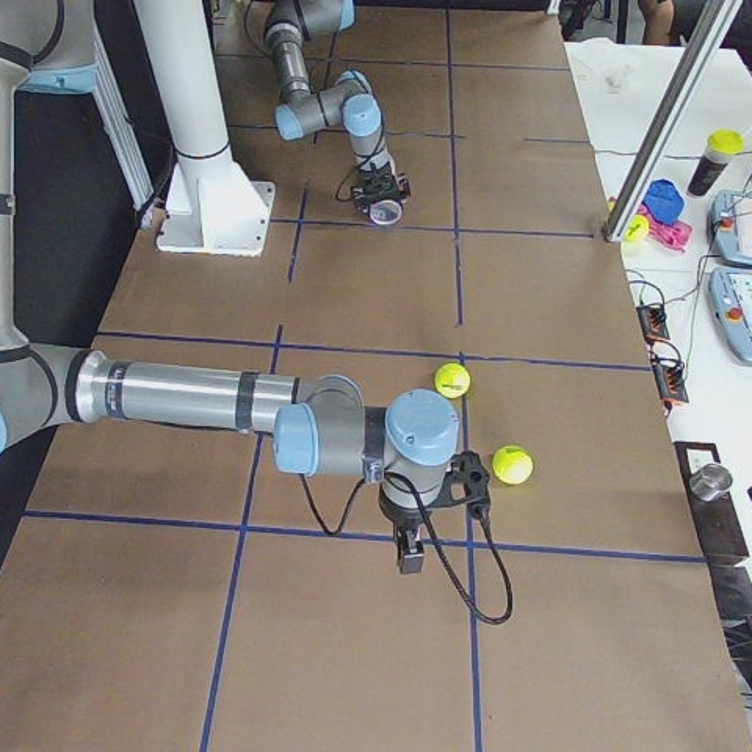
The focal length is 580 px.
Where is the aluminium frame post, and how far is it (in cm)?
(666, 127), 117.8 cm
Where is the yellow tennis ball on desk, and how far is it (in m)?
(639, 227), 1.548 m
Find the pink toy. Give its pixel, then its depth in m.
(676, 235), 1.571 m
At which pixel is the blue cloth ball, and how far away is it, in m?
(663, 199), 1.670 m
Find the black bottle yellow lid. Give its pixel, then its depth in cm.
(723, 144), 156.1 cm
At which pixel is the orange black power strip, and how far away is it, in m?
(652, 318), 1.382 m
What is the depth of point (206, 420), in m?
0.736
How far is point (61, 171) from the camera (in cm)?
123.1
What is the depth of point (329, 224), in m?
1.470
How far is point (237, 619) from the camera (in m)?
0.936
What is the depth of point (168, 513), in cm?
103.9
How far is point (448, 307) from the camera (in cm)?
131.4
